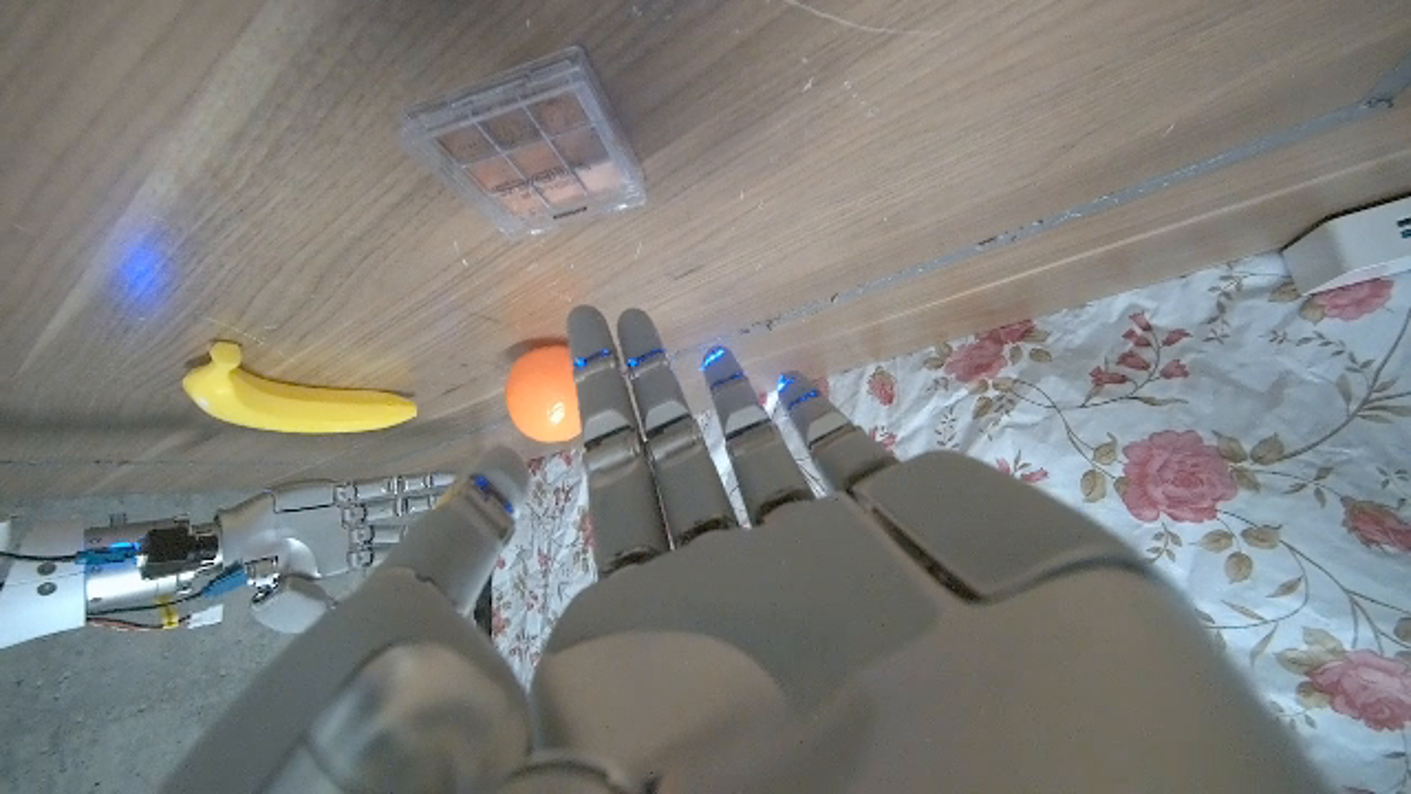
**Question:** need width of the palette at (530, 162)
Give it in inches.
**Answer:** 2.8 in

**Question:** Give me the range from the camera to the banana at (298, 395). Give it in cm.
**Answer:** 39.7 cm

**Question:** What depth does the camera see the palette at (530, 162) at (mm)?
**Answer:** 196 mm

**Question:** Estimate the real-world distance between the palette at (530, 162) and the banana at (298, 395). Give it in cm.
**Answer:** 33.2 cm

